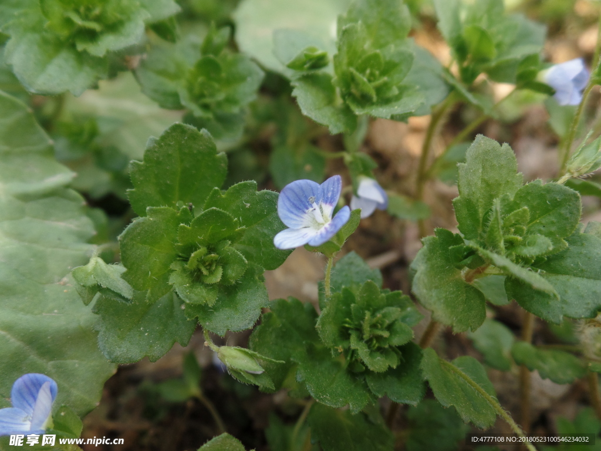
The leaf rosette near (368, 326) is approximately 1.2 cm in width.
